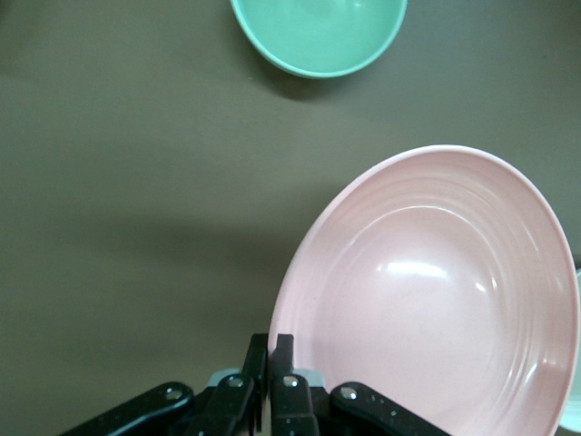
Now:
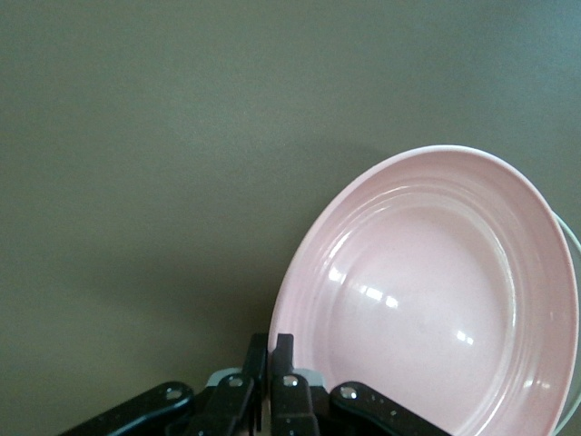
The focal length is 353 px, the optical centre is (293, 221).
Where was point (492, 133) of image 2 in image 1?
out of view
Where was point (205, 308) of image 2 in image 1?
hidden
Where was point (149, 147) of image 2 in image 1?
hidden
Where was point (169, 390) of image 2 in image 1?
on the gripper
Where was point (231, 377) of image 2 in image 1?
on the gripper
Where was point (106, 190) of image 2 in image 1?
hidden
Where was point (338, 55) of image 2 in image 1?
hidden
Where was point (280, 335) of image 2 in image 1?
on the gripper
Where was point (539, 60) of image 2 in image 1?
out of view
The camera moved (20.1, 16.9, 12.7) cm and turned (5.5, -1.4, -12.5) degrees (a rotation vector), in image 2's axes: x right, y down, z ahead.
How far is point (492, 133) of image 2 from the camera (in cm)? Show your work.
In image 1: out of view, so can't triangulate
Depth ≈ 24.0 cm
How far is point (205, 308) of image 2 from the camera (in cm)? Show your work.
In image 1: hidden, so can't triangulate
Depth ≈ 22.7 cm
